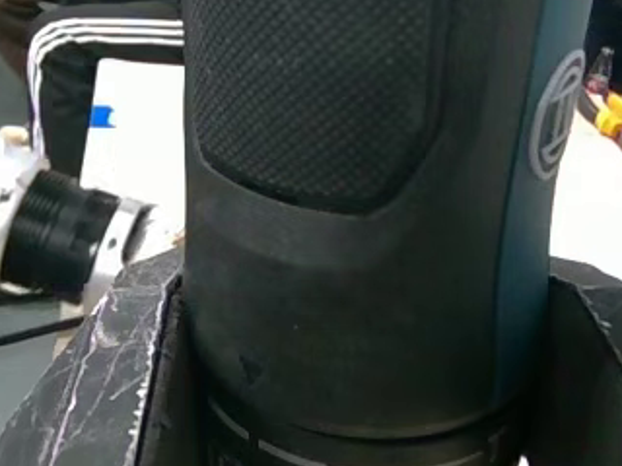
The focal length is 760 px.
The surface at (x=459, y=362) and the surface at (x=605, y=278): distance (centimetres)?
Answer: 2.0
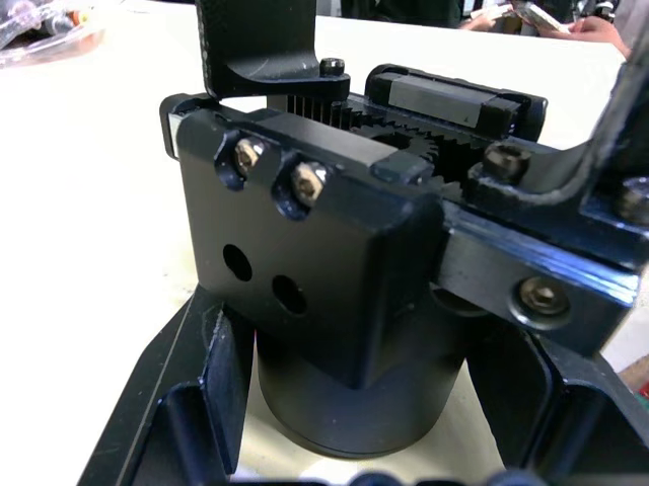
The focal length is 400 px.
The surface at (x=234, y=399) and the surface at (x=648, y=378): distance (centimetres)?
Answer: 10.3
